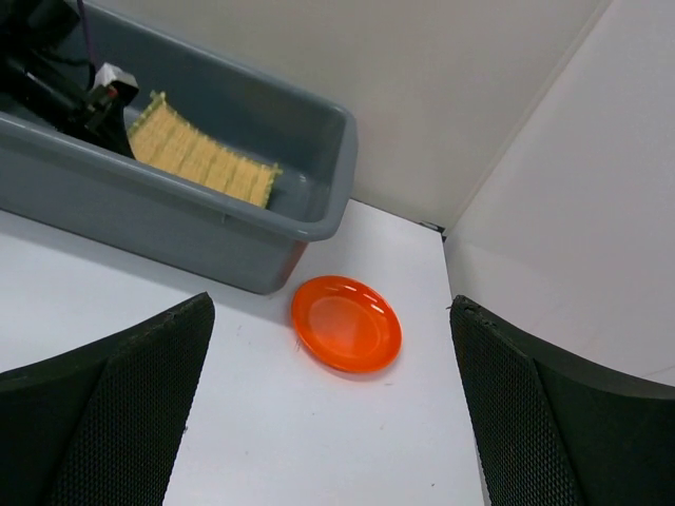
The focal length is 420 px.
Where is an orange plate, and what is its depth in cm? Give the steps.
Location: (348, 326)
Edges: (293, 298), (398, 350)
Apparent size = sqrt((398 - 293)^2 + (350 - 298)^2) = 117 px
Physical size: about 15.0 cm
Distance = focal length * physical size / apparent size = 420 * 15.0 / 117 = 53.8 cm
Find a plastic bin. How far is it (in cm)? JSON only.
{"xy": [61, 181], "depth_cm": 42.3}
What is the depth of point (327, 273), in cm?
59.6
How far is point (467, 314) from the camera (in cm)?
12.8
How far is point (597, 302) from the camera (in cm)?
41.3
